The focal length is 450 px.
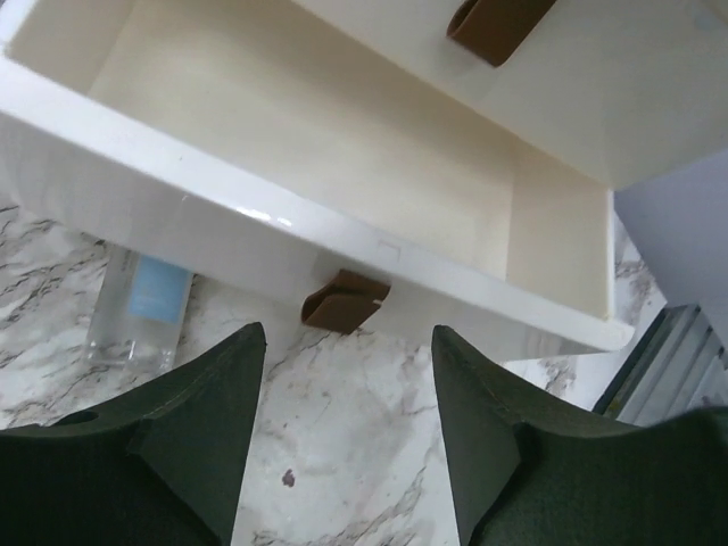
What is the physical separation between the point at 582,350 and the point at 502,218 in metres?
0.11

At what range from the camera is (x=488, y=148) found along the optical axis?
27.8cm

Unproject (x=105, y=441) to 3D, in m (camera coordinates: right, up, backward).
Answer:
(-0.035, -0.022, -0.059)

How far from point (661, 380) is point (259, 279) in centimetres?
47.0

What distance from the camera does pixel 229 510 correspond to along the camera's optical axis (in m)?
0.11

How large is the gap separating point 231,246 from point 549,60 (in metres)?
0.13

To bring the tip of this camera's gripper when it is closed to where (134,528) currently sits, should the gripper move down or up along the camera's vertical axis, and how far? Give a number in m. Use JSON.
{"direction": "down", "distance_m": 0.021}

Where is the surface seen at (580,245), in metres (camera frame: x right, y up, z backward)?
(0.109, 0.017, -0.227)

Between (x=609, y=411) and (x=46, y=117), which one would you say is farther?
(x=609, y=411)

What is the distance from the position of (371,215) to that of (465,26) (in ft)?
0.36

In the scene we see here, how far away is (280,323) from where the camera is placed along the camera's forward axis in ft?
0.93

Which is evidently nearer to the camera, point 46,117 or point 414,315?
point 46,117

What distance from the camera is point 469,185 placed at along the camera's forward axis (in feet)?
0.88

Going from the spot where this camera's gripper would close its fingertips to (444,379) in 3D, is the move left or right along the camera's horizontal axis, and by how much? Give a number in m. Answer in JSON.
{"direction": "right", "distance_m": 0.029}

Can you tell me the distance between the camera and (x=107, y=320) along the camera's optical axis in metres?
0.21

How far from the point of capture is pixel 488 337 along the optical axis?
20.1 centimetres

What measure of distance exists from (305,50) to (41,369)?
0.679 feet

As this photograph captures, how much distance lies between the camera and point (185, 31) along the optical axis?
0.20 m

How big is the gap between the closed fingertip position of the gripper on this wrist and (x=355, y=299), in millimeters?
16

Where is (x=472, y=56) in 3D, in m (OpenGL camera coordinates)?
(0.037, 0.079, -0.158)

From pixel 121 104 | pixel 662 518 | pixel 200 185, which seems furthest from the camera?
pixel 121 104

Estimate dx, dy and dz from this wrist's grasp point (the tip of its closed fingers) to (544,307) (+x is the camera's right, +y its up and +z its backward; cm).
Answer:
(7.7, 0.7, -2.9)

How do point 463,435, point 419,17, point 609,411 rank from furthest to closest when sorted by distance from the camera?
1. point 609,411
2. point 419,17
3. point 463,435

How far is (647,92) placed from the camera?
0.16m

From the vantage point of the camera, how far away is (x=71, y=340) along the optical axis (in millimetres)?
227

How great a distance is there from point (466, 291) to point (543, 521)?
0.10m

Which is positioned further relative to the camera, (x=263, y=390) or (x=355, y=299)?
(x=263, y=390)
